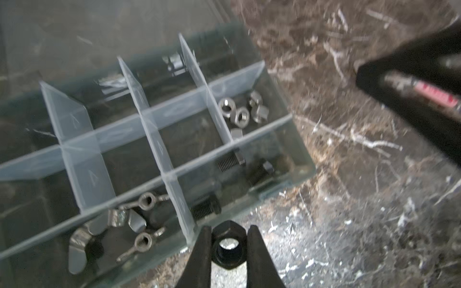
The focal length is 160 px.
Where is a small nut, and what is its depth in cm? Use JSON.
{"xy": [239, 114], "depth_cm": 21.5}
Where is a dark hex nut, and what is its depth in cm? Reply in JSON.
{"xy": [228, 258], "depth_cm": 9.1}
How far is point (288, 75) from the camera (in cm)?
24.9
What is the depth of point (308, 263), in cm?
20.5
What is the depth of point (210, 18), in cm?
25.4
